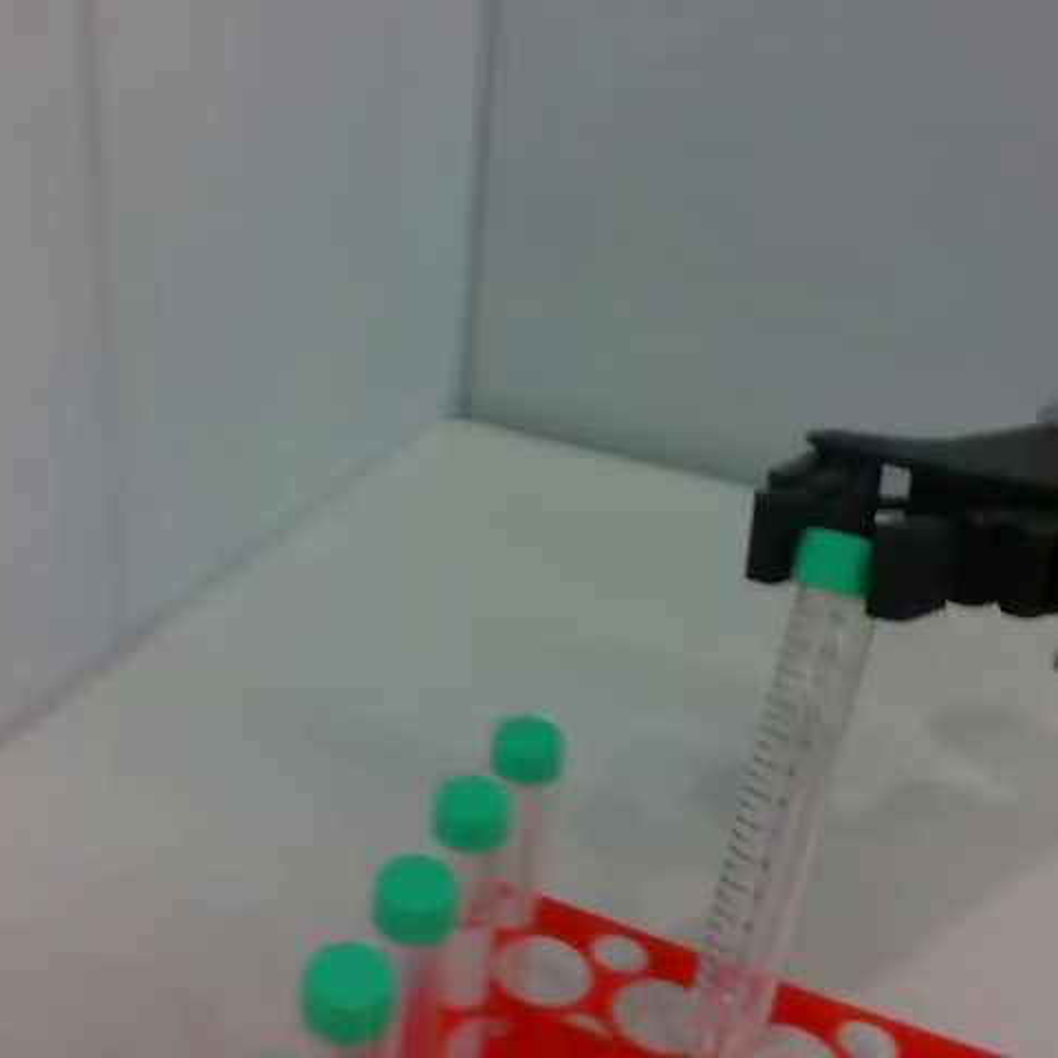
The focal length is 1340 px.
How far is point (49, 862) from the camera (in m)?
0.494
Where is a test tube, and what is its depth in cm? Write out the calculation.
Position in the image: (347, 990)
Edges: (303, 999), (393, 999)
Span in pixels = 393 - 303 = 90 px
True span ≈ 2.0 cm
Distance = focal length × true span / span in pixels = 1340 × 2.0 / 90 = 29.8 cm
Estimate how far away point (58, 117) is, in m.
0.485
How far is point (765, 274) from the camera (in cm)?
82.4
